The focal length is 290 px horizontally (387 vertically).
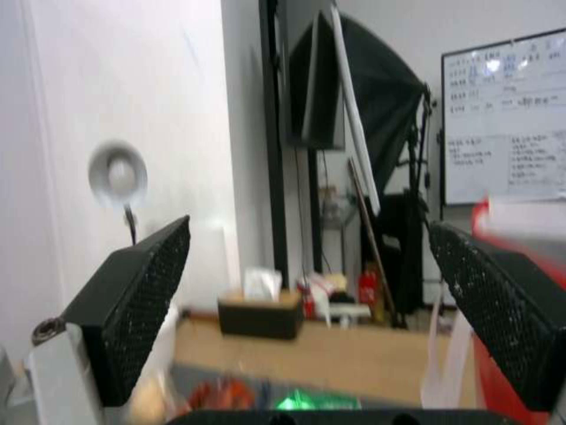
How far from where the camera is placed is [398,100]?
4.154 feet

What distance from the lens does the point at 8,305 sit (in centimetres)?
104.6

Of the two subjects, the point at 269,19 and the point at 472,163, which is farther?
the point at 472,163

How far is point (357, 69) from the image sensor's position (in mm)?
1217

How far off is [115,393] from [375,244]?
273.8 centimetres

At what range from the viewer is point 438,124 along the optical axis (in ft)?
7.49

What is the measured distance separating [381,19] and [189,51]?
2.02 metres

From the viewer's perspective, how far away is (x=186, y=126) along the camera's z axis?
0.93m

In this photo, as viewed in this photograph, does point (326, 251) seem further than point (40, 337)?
Yes

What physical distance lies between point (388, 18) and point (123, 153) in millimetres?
2352

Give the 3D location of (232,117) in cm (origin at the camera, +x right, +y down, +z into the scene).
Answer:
(-16.5, -22.6, 89.8)

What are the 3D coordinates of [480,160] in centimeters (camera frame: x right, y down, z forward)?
(144.7, -29.1, 211.0)

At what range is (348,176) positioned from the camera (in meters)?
2.75

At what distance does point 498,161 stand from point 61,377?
2.59 metres

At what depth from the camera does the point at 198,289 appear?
949 mm

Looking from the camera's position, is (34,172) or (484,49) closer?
(34,172)

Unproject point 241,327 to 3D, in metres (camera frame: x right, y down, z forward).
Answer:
(-0.123, 0.241, 0.804)

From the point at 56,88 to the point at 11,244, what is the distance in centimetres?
47.6

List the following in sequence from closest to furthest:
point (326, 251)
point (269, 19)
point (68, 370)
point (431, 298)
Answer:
point (68, 370) → point (269, 19) → point (326, 251) → point (431, 298)

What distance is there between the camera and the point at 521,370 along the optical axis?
0.08 m

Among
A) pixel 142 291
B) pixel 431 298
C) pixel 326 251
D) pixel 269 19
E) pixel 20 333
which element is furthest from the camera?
pixel 431 298

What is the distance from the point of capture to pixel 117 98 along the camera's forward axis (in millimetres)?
1022

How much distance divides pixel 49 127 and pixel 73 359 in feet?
4.75
